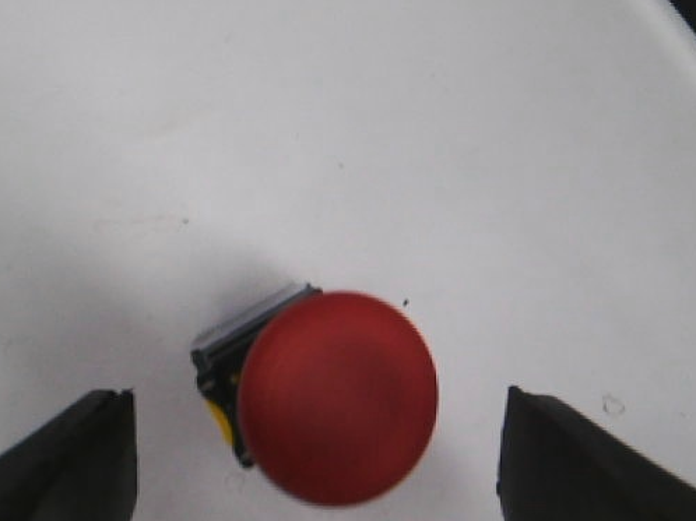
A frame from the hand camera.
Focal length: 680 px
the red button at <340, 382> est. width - 0.038 metres.
